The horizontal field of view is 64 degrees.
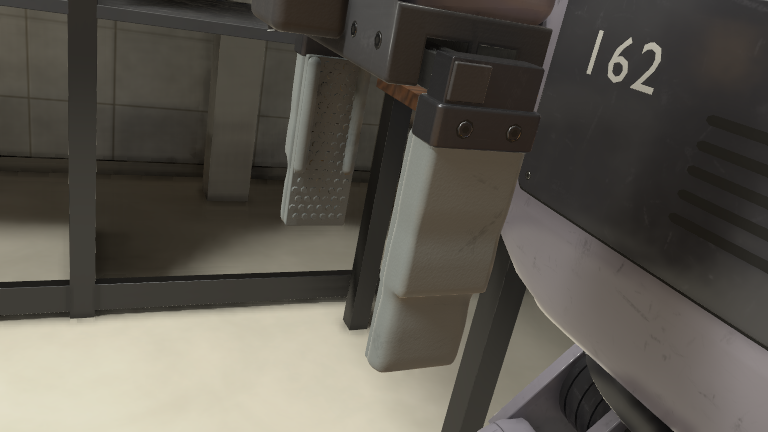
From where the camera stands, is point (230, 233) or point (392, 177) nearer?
point (392, 177)

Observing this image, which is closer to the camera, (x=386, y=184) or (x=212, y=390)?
(x=212, y=390)

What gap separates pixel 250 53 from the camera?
2340 mm

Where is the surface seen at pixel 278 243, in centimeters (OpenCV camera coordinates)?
(-39.5, 10.3, 228.0)

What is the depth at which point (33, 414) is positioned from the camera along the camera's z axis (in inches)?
51.51

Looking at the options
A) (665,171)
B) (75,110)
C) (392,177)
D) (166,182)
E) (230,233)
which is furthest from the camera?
(166,182)

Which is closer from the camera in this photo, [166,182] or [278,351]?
[278,351]

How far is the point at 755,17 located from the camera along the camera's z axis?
0.944 feet

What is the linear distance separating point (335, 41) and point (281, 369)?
1.510 meters

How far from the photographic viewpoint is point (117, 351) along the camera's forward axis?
1548 millimetres

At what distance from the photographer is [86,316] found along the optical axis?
64.87 inches

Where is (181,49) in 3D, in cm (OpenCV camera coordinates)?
(-83.3, -68.5, 250.7)

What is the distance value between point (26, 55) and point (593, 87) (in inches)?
97.67

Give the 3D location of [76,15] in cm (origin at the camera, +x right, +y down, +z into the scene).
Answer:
(-68.0, -44.3, 134.7)

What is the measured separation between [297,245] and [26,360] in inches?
40.09

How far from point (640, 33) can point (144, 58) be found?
8.046ft

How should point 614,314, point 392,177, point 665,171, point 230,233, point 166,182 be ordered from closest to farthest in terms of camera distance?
point 665,171, point 614,314, point 392,177, point 230,233, point 166,182

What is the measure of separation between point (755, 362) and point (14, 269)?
6.476ft

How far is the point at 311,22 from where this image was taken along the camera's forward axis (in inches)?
6.81

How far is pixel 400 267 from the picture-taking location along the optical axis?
0.548ft

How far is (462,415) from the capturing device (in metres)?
1.270

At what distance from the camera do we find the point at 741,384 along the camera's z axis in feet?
0.975

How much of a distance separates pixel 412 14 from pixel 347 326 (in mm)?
1739
